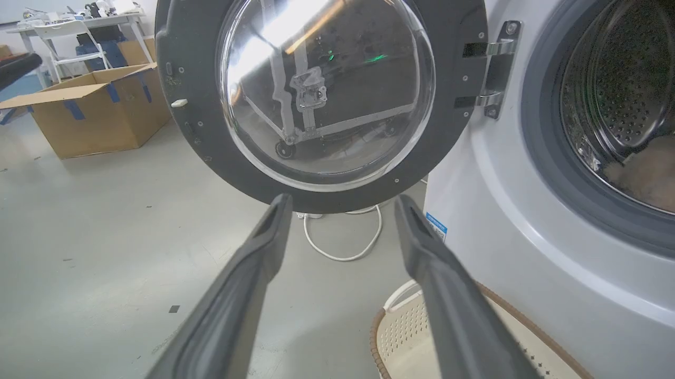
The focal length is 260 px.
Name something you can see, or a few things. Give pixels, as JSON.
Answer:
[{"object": "white cable", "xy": [343, 259]}]

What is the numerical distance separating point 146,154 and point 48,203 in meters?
0.494

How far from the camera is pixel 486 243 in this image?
19.44 inches

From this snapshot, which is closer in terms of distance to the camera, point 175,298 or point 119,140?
point 175,298

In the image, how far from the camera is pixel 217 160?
1.376 feet

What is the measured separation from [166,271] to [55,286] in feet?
1.091

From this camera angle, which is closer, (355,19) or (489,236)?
(355,19)

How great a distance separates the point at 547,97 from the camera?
1.150 ft

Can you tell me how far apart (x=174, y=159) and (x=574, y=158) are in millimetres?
1578

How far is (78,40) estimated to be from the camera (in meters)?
2.337

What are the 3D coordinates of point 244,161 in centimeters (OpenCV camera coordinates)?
(-14.5, -4.3, 41.5)

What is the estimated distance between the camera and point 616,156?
0.496 meters

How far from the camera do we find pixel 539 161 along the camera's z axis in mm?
377

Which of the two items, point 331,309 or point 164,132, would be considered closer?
point 331,309

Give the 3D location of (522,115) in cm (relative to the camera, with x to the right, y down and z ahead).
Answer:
(28.2, -10.9, 38.0)

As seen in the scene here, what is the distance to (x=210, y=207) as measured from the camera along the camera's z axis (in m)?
0.983

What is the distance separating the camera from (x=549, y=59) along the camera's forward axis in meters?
0.325

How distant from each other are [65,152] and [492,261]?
217.0cm
